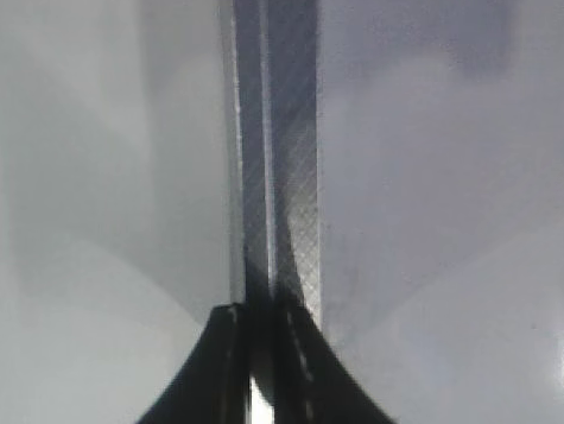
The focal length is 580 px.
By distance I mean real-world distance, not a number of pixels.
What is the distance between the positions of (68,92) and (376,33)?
0.052 metres

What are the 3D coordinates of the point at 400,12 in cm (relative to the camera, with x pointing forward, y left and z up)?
(9.8, -2.0, 3.3)

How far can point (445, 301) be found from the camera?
119 millimetres

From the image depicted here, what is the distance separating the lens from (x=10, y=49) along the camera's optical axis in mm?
91

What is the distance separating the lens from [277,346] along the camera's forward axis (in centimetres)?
10.4

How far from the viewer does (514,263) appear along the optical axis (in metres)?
0.119

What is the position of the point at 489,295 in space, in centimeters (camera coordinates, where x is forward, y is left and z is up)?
(12.0, -4.1, -1.7)

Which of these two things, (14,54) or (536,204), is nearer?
(14,54)

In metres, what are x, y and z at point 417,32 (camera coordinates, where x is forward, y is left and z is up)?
(0.100, -0.023, 0.030)

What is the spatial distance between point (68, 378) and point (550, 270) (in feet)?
0.319

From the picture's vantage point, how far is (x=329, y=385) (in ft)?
0.286

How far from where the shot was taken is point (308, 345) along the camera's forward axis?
9.9 cm

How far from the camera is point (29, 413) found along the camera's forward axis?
111 millimetres

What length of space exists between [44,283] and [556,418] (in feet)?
0.373

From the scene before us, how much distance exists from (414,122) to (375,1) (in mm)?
22

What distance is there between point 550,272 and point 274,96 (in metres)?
0.067

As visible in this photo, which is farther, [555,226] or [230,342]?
[555,226]

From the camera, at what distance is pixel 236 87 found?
0.324ft

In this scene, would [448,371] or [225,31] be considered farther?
[448,371]

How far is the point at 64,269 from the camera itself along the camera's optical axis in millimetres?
104

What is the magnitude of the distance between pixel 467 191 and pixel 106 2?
0.072m
